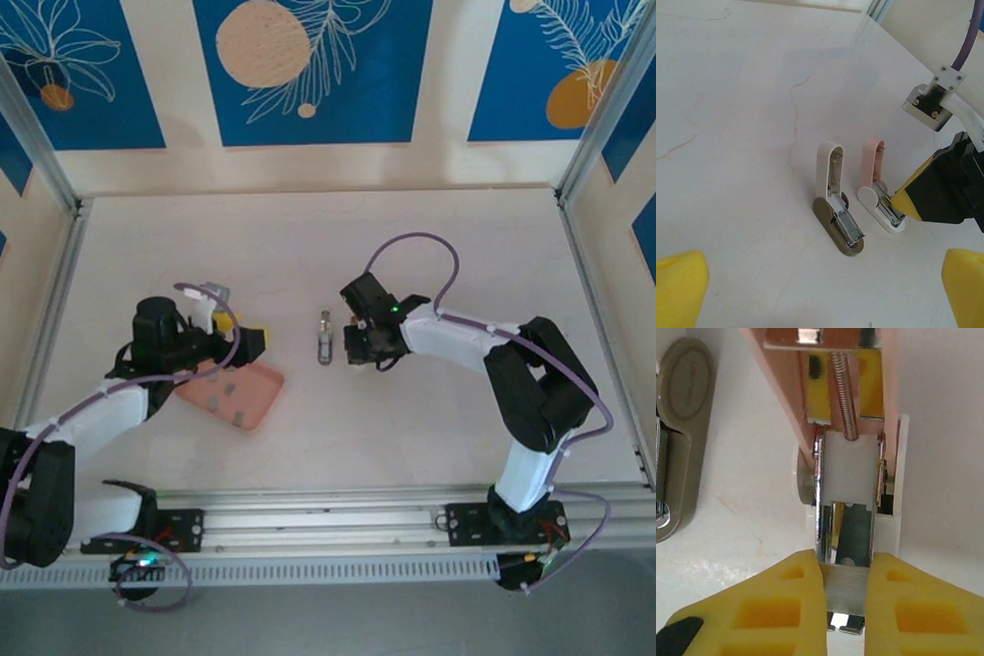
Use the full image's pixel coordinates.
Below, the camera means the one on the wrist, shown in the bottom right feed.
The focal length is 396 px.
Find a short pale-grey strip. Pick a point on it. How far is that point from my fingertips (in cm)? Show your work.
Where the fingertips would meet: at (848, 575), depth ≈ 9.4 cm
Short pale-grey strip: at (846, 587), depth ≈ 9.2 cm
Forward = object depth - fingertip depth = 9.2 - 9.4 = -0.2 cm
Right of the fingertips ≈ 0.0 cm
Down from the fingertips ≈ 0.2 cm
Total distance = √(forward² + right² + down²) = √((-0.2)² + 0.0² + 0.2²) = 0.3 cm
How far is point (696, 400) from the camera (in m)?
0.11
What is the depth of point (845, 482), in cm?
9.5
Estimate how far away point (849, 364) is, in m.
0.07
